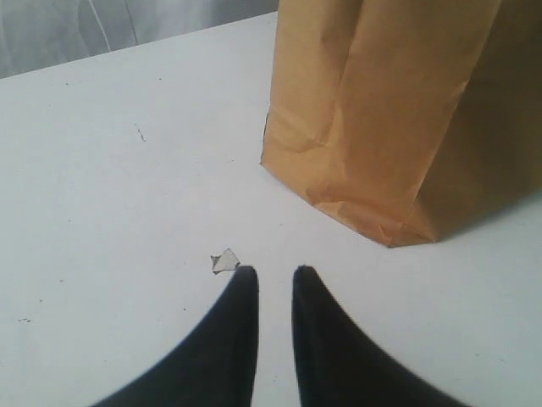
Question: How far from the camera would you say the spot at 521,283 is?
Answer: Somewhere near 10.8 in.

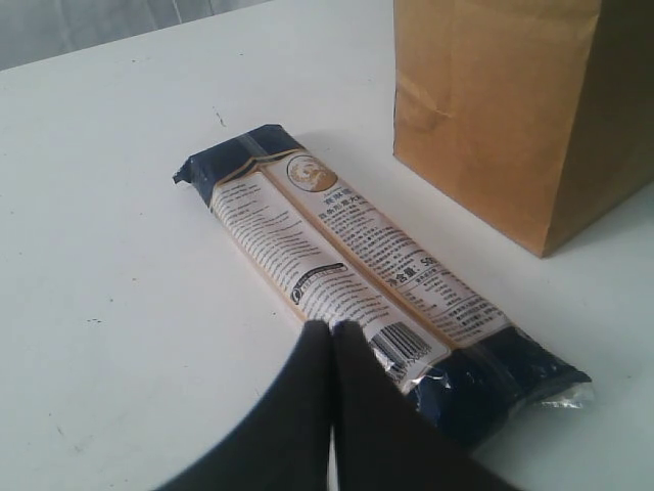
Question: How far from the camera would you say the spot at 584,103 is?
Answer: Somewhere near 9.1 in.

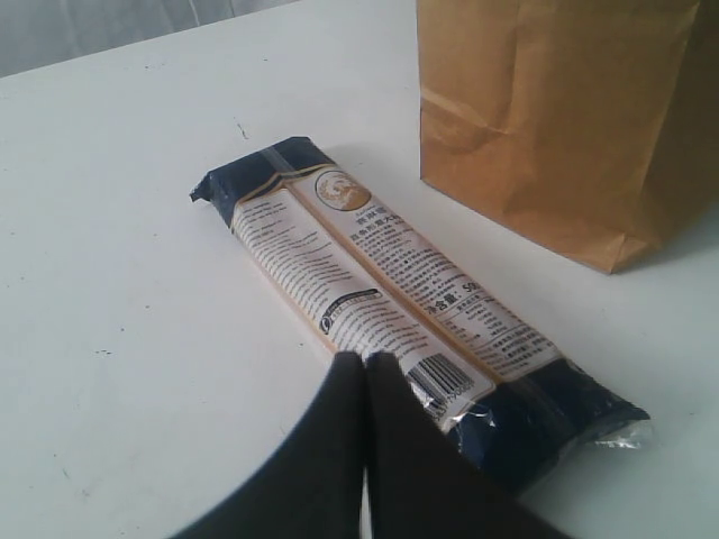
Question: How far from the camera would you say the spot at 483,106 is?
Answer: Somewhere near 11.4 in.

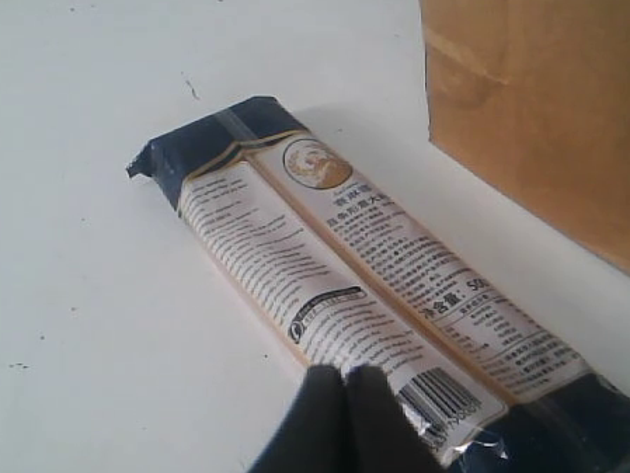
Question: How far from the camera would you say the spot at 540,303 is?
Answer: Somewhere near 11.7 in.

